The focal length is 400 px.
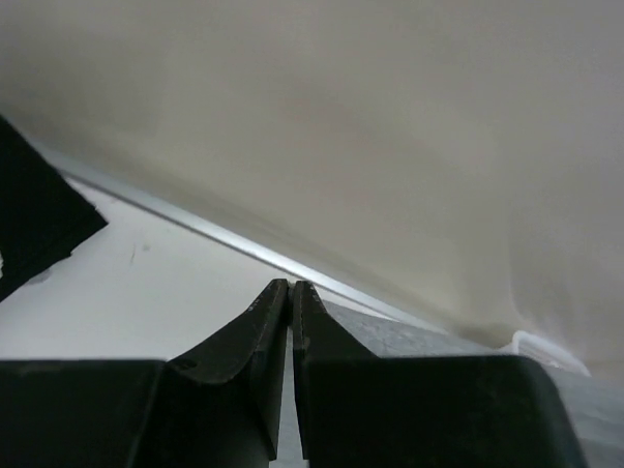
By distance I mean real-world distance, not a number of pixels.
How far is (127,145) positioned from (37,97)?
98 millimetres

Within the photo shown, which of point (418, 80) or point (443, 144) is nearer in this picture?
point (418, 80)

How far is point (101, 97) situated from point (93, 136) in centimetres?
7.5

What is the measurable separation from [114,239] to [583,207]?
0.528 meters

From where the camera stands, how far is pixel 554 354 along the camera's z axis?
0.765m

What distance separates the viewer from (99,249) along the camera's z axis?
0.476 meters

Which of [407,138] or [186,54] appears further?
[407,138]

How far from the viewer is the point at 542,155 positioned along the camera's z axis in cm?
36.9

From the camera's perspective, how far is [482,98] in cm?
33.0

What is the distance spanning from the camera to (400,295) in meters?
0.683

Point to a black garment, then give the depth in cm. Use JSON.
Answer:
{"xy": [21, 203], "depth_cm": 40.6}

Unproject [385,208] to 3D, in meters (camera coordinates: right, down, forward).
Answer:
(0.086, -0.030, 0.478)

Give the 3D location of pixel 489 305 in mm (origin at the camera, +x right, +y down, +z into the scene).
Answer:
(291, 118, 661)

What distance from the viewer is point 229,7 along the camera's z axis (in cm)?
30.2

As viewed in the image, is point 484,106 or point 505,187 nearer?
point 484,106

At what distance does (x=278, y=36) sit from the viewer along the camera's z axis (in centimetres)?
31.5

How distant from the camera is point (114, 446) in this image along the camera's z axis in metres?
0.029

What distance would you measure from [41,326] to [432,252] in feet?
1.543
